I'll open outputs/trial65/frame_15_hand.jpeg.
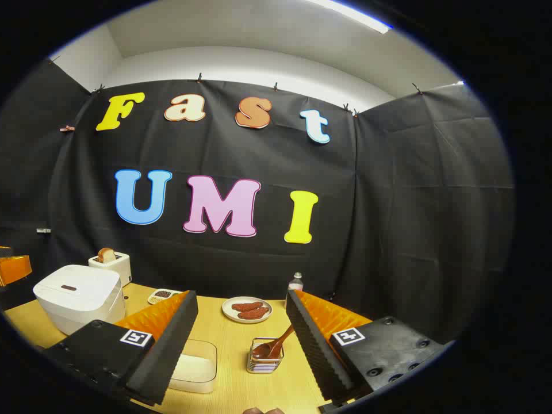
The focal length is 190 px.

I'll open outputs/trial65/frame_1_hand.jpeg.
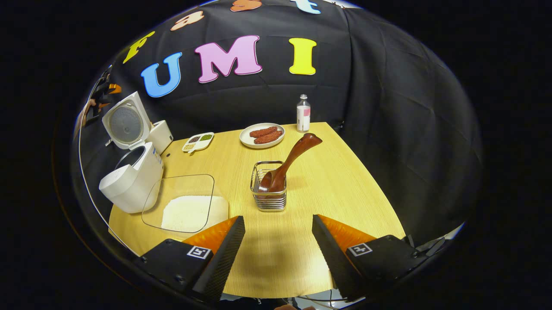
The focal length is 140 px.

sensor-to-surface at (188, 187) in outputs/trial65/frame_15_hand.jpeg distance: 81.9 cm
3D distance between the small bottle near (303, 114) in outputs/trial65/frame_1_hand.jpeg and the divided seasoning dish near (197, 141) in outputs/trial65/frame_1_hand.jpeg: 55.0 cm
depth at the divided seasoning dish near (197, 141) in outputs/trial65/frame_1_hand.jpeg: 63.3 cm
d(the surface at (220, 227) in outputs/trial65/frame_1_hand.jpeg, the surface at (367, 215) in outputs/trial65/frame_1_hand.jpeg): 34.2 cm
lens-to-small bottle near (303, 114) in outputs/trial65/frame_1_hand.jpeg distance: 58.7 cm
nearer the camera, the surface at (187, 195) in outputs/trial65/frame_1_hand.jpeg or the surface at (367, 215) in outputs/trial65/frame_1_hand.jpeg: The surface at (367, 215) in outputs/trial65/frame_1_hand.jpeg
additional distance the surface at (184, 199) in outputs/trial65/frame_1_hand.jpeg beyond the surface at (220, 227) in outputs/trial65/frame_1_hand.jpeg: 22.8 cm
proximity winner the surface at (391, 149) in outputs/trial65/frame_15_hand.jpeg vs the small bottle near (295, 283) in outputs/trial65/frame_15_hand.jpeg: The small bottle near (295, 283) in outputs/trial65/frame_15_hand.jpeg
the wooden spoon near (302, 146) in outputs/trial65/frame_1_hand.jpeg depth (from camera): 25.5 cm
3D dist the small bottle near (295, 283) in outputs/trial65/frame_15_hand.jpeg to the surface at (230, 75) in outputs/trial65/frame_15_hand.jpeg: 149.8 cm
